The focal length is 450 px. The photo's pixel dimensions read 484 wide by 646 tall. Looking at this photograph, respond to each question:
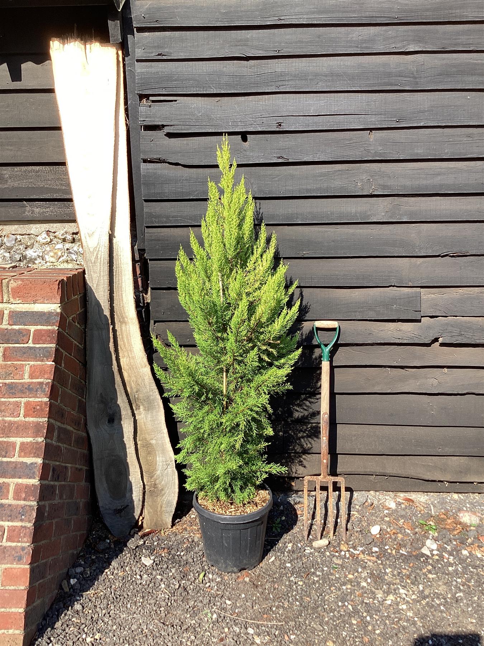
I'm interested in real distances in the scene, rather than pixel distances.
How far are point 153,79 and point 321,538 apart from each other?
3.00 metres

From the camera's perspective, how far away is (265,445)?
2668mm

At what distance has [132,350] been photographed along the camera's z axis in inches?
112

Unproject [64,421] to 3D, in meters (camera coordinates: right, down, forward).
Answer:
(-0.97, 0.53, 2.44)

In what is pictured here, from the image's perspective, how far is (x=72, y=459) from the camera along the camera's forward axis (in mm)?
2561

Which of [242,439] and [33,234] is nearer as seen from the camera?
[242,439]

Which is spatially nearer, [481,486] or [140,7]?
[140,7]

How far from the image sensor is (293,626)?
7.22 feet

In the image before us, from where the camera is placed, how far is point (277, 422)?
9.98 ft

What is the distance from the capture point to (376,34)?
2666 mm

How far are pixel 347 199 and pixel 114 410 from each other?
198 centimetres

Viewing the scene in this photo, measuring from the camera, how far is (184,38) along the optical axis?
8.74 ft

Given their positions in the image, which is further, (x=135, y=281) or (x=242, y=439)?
(x=135, y=281)

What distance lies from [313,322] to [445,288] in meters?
0.89

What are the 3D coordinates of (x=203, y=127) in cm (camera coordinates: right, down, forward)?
(-23, -120, 274)

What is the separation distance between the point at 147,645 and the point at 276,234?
2.30 metres

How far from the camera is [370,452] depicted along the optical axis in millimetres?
3094

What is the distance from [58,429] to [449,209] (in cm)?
265

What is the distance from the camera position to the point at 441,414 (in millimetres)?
3037

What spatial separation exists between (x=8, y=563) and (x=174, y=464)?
3.60 ft

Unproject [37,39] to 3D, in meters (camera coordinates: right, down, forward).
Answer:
(-1.27, -1.76, 2.78)
